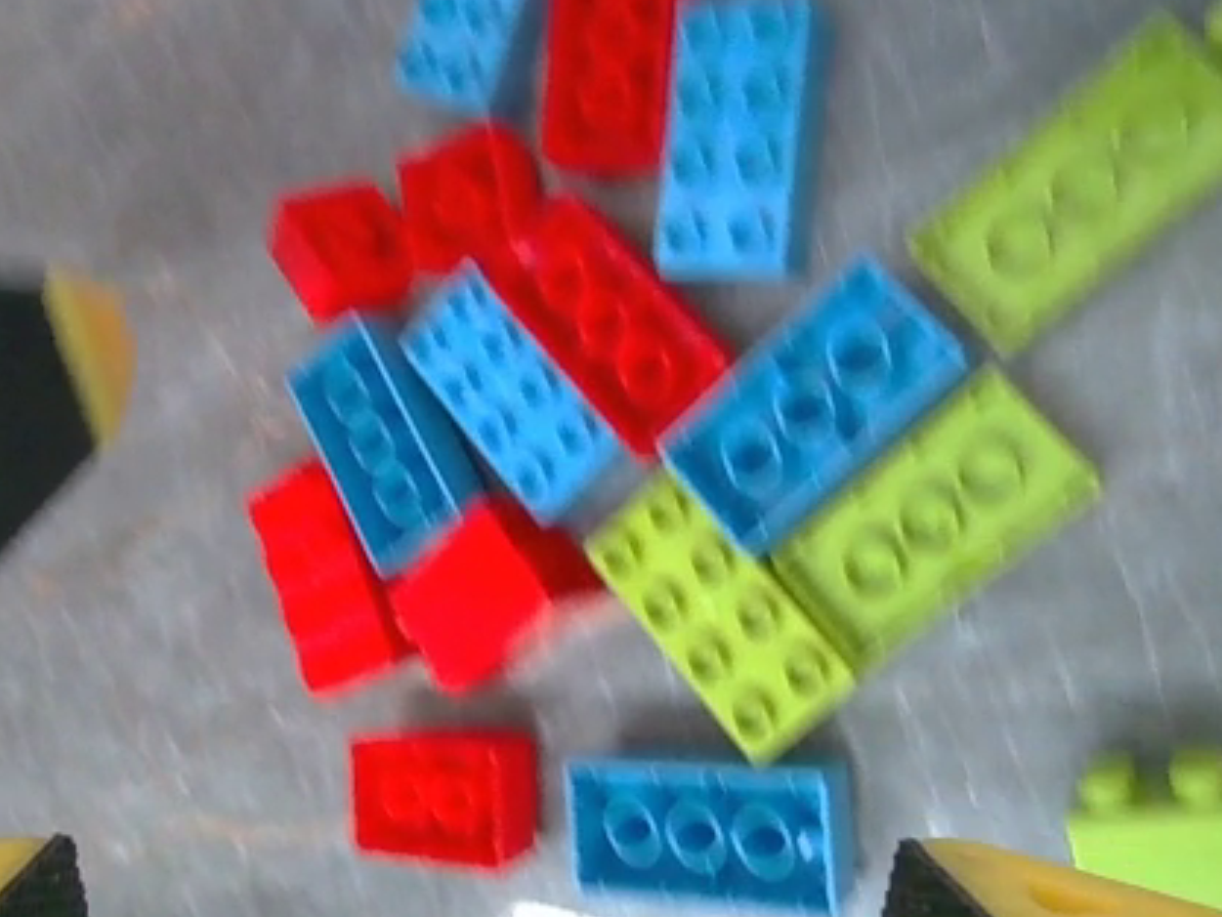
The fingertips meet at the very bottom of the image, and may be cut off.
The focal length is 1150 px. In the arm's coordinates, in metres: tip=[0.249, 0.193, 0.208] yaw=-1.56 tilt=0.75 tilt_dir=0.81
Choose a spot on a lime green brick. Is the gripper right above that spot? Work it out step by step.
Lime green brick: at (1153, 133)
Going straight down, the gripper lands at: (962, 647)
Error right in the picture: about 0.039 m
Error up in the picture: about 0.106 m
Picture right, in the arm's axes = (cos(yaw), sin(yaw)) = (cos(-1.56), sin(-1.56)) = (0.011, -1.000)
Picture up, in the arm's axes = (-sin(yaw), cos(yaw)) = (1.000, 0.011)
Move = error right * picture right + error up * picture up = 0.039 * (0.011, -1.000) + 0.106 * (1.000, 0.011) = (0.106, -0.038) m
New position = tip + move = (0.249, 0.193) + (0.106, -0.038) = (0.355, 0.155) m
Distance to move = sqrt(0.106^2 + (-0.038)^2) = 0.113 m
Lined up (within 0.02 m)? 0.113 >= 0.02, so no
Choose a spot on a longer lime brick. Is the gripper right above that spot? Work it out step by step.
Longer lime brick: at (983, 481)
Going straight down, the gripper lands at: (962, 647)
Error right in the picture: about 0.006 m
Error up in the picture: about 0.036 m
Picture right, in the arm's axes = (cos(yaw), sin(yaw)) = (cos(-1.56), sin(-1.56)) = (0.011, -1.000)
Picture up, in the arm's axes = (-sin(yaw), cos(yaw)) = (1.000, 0.011)
Move = error right * picture right + error up * picture up = 0.006 * (0.011, -1.000) + 0.036 * (1.000, 0.011) = (0.036, -0.006) m
New position = tip + move = (0.249, 0.193) + (0.036, -0.006) = (0.285, 0.187) m
Distance to move = sqrt(0.036^2 + (-0.006)^2) = 0.036 m
Lined up (within 0.02 m)? 0.036 >= 0.02, so no
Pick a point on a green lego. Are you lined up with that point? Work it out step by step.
Green lego: at (1185, 836)
Going straight down, the gripper lands at: (962, 647)
Error right in the picture: about 0.043 m
Error up in the picture: about -0.028 m
Picture right, in the arm's axes = (cos(yaw), sin(yaw)) = (cos(-1.56), sin(-1.56)) = (0.011, -1.000)
Picture up, in the arm's axes = (-sin(yaw), cos(yaw)) = (1.000, 0.011)
Move = error right * picture right + error up * picture up = 0.043 * (0.011, -1.000) + (-0.028) * (1.000, 0.011) = (-0.028, -0.043) m
New position = tip + move = (0.249, 0.193) + (-0.028, -0.043) = (0.221, 0.150) m
Distance to move = sqrt((-0.028)^2 + (-0.043)^2) = 0.051 m
Lined up (within 0.02 m)? 0.051 >= 0.02, so no
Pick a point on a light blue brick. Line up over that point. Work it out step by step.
Light blue brick: at (813, 402)
Going straight down, the gripper lands at: (962, 647)
Error right in the picture: about -0.026 m
Error up in the picture: about 0.053 m
Picture right, in the arm's axes = (cos(yaw), sin(yaw)) = (cos(-1.56), sin(-1.56)) = (0.011, -1.000)
Picture up, in the arm's axes = (-sin(yaw), cos(yaw)) = (1.000, 0.011)
Move = error right * picture right + error up * picture up = -0.026 * (0.011, -1.000) + 0.053 * (1.000, 0.011) = (0.053, 0.027) m
New position = tip + move = (0.249, 0.193) + (0.053, 0.027) = (0.302, 0.220) m
Distance to move = sqrt(0.053^2 + 0.027^2) = 0.059 m
Lined up already (within 0.02 m)? 0.059 >= 0.02, so no
